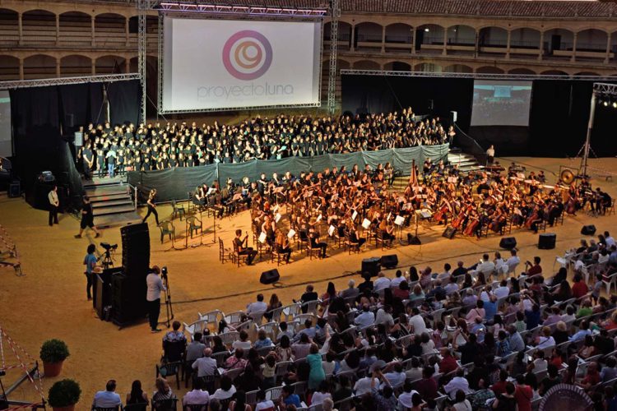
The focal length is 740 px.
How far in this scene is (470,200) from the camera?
27.1 meters

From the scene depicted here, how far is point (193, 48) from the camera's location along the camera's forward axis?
109ft

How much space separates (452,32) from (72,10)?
2571 centimetres

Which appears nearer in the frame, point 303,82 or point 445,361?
point 445,361

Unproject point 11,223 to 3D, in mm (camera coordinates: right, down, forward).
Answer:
(-10406, 649, 26078)

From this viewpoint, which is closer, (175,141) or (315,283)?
(315,283)

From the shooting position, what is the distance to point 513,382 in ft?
40.5

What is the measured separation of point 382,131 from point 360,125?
1315 mm

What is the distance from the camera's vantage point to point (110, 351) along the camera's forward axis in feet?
54.0

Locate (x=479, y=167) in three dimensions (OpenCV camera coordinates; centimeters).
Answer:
(854, -191, 3719)

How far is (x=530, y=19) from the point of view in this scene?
1885 inches

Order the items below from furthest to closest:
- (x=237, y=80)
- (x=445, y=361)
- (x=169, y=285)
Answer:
(x=237, y=80)
(x=169, y=285)
(x=445, y=361)

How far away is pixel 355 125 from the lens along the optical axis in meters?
36.8

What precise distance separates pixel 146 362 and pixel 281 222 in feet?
38.2

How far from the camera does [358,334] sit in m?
15.2

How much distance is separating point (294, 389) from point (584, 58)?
42492 millimetres

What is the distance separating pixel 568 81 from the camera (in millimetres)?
41344

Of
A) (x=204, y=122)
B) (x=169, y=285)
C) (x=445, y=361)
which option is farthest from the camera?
(x=204, y=122)

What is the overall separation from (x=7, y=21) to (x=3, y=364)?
32600 millimetres

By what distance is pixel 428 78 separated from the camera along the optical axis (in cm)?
4116

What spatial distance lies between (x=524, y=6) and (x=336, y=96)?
565 inches

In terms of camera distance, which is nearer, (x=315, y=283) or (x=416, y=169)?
(x=315, y=283)

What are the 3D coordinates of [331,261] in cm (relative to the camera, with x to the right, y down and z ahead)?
(74, 179, 2356)
